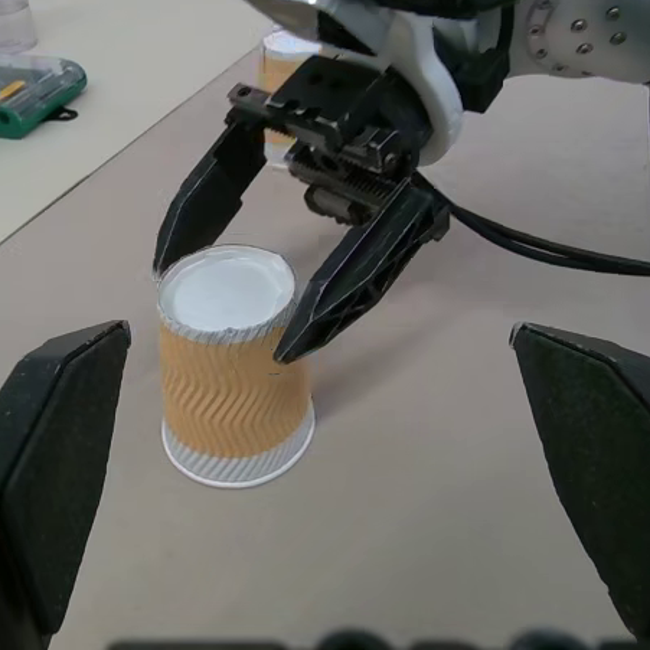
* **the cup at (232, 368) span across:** 5 centimetres
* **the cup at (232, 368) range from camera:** 19 centimetres
